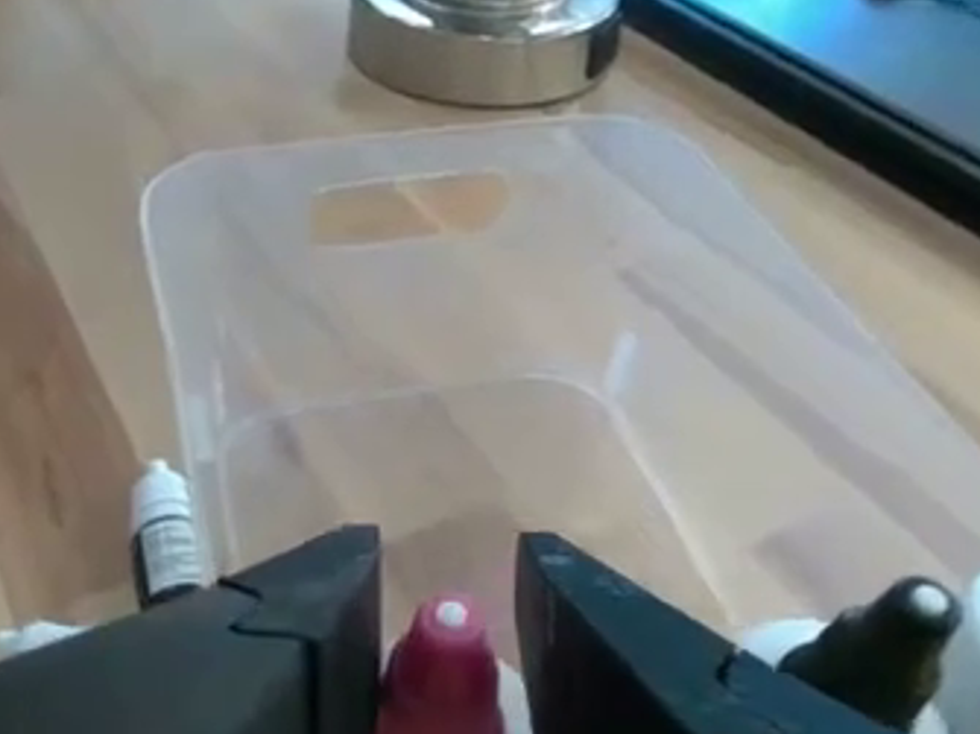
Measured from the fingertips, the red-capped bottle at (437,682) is 0.022 meters away.
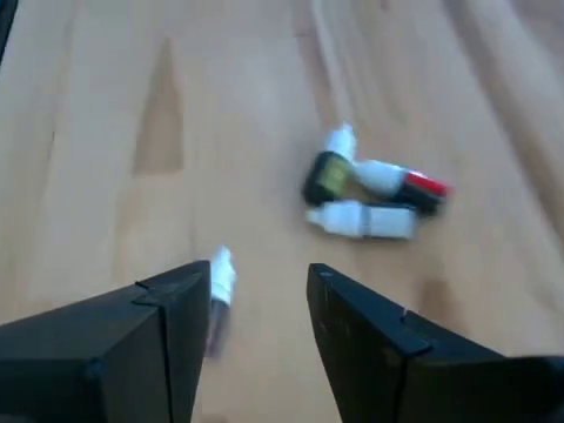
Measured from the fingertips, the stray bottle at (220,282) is 0.066 meters away.
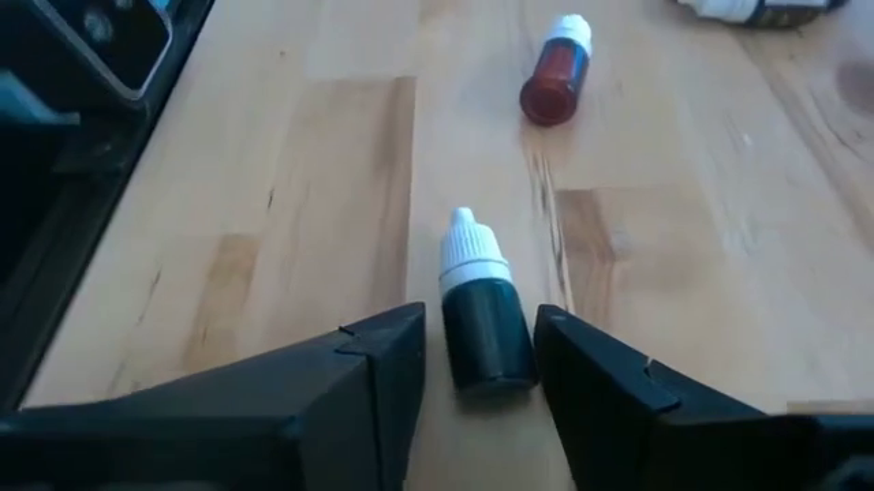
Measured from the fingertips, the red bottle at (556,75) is 0.074 meters away.
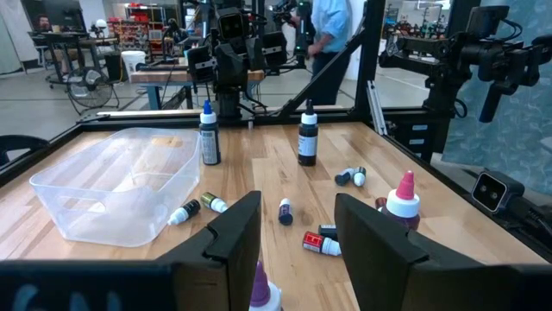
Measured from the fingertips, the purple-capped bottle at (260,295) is 0.160 meters away.
